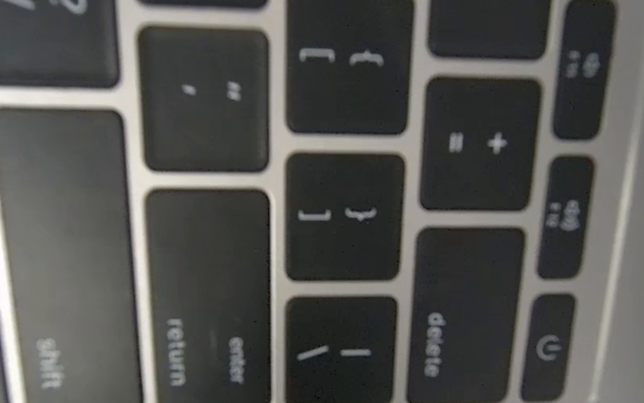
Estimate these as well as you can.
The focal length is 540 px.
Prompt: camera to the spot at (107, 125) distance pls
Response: 6.8 cm

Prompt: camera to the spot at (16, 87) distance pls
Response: 6.6 cm

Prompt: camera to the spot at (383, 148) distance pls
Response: 7.3 cm

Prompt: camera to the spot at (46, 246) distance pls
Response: 6.9 cm

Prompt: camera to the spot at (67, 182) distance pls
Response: 6.9 cm

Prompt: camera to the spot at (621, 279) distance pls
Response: 8.0 cm

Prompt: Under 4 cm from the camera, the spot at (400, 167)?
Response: nope

